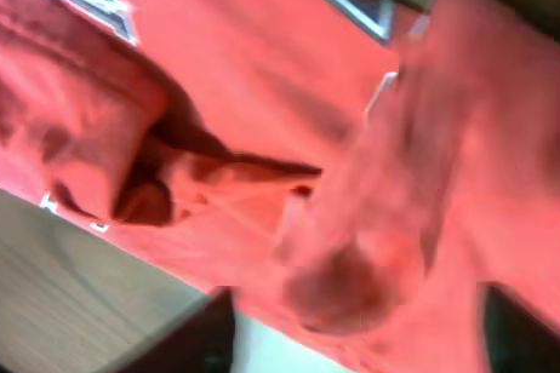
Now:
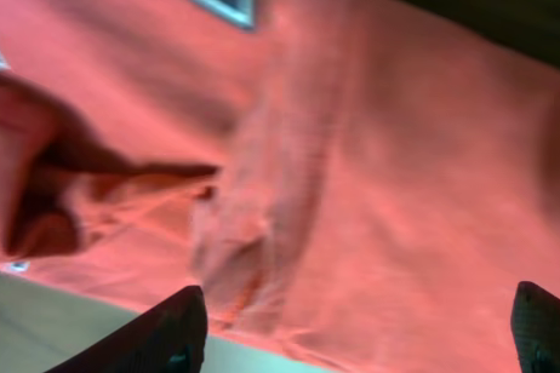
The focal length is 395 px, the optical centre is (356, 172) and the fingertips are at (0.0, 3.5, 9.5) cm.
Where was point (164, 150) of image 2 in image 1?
[265, 144]
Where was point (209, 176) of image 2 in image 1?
[311, 175]
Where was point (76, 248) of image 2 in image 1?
[167, 222]
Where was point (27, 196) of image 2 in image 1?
[135, 166]
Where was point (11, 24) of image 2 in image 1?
[153, 5]
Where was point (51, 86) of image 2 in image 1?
[170, 67]
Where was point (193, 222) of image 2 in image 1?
[282, 216]
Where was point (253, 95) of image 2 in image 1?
[370, 105]
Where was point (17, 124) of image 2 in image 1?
[138, 97]
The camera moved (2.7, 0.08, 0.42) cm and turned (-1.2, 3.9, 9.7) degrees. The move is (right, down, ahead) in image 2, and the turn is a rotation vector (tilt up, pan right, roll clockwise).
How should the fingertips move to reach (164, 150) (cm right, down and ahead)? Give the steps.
Same point in image 1: (265, 144)
Lens distortion: small
Corrected for the turn = (265, 144) rotated by (1.2, -3.9, -9.7) degrees = (232, 153)
Disparity in x = 232 - 164 = 68 px
Pixels from centre = 232 - 356 = -124 px
Depth = (focal length * move right - pixels from centre * move ahead) / disparity = (395 * 2.7 - (-124) * 0.42) / 68 = (1066.5 - (-52.08)) / 68 = 1118.58 / 68 = 16.4 cm
Right of the camera = (x - centre x) * depth / focal length = (164 - 356) * 16.4 / 395 = -8.0 cm
Down from the camera = (y - centre y) * depth / focal length = (150 - 172) * 16.4 / 395 = -0.9 cm
Offset = (right, down, depth) - fingertips = (-8.0, -0.9, 16.4) - (0.0, 3.5, 9.5) = (-8.0, -4.4, 6.9) cm
Is that point where the fingertips would close? no
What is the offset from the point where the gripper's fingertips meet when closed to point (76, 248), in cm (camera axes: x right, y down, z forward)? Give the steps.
Same point in image 1: (167, 222)
Lens distortion: small
Corrected for the turn = (167, 222) rotated by (1.2, -3.9, -9.7) degrees = (145, 250)
Disparity in x = 145 - 76 = 69 px
Pixels from centre = 145 - 356 = -211 px
Depth = (focal length * move right - pixels from centre * move ahead) / disparity = (395 * 2.7 - (-211) * 0.42) / 69 = (1066.5 - (-88.62)) / 69 = 1155.12 / 69 = 16.7 cm
Right of the camera: about -12.0 cm
Down from the camera: about 3.3 cm
Offset = (right, down, depth) - fingertips = (-12.0, 3.3, 16.7) - (0.0, 3.5, 9.5) = (-12.0, -0.2, 7.2) cm
Is that point where the fingertips would close? no
